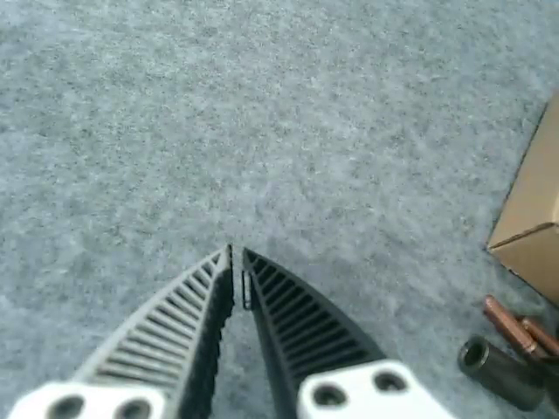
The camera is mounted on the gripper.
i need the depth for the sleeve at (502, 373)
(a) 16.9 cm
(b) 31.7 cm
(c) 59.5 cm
a
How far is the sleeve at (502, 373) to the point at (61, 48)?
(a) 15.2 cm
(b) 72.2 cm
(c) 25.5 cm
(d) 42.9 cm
c
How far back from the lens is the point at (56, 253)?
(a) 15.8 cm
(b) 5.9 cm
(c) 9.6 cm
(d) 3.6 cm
a
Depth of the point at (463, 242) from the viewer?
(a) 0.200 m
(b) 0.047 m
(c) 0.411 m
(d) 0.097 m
a
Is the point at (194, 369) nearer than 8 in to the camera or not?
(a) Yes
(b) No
a
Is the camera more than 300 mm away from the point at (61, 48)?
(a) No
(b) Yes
a
